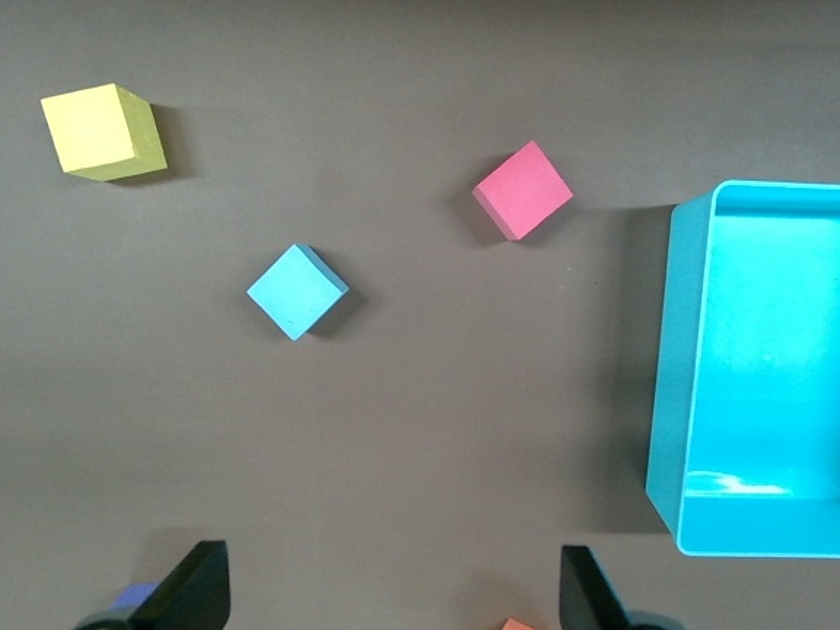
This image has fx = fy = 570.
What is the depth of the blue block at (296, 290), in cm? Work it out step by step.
True span ≈ 6.7 cm
Edges: (271, 317), (324, 263)
Apparent span = sqrt((324 - 271)^2 + (317 - 263)^2) = 76 px
Depth = focal length * true span / apparent span = 570 * 6.7 / 76 = 50.2 cm
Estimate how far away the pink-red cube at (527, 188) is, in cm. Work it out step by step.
True span ≈ 6.5 cm
Edges: (492, 217), (553, 168)
Apparent span = sqrt((553 - 492)^2 + (217 - 168)^2) = 78 px
Depth = focal length * true span / apparent span = 570 * 6.5 / 78 = 47.5 cm
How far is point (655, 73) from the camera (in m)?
0.521
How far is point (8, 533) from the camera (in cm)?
59.0
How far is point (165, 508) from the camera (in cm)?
58.7
